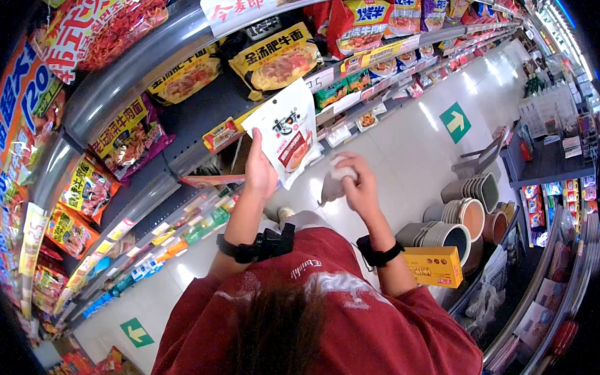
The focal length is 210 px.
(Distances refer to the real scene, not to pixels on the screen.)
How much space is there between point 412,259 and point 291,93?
1.006 metres

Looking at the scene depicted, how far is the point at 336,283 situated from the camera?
241 millimetres

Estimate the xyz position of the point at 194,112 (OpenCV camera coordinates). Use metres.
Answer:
(-0.201, -0.143, 0.340)

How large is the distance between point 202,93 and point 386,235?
44.6 cm

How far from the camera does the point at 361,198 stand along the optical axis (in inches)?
14.05

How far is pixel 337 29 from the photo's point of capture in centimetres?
29.7

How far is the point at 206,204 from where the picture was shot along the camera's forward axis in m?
0.806

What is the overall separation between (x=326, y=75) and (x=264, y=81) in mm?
141

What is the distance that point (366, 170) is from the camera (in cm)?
35.1

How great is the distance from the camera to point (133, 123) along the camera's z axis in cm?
27.0

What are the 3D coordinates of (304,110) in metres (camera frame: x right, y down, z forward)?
(0.008, -0.131, 0.335)

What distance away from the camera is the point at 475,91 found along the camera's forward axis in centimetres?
146.7

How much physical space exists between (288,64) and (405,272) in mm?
444

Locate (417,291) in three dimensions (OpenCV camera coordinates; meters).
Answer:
(0.218, 0.194, 0.303)

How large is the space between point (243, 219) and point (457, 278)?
3.159 feet

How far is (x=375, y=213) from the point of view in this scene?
358 mm

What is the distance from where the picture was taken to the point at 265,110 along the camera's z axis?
0.301 metres
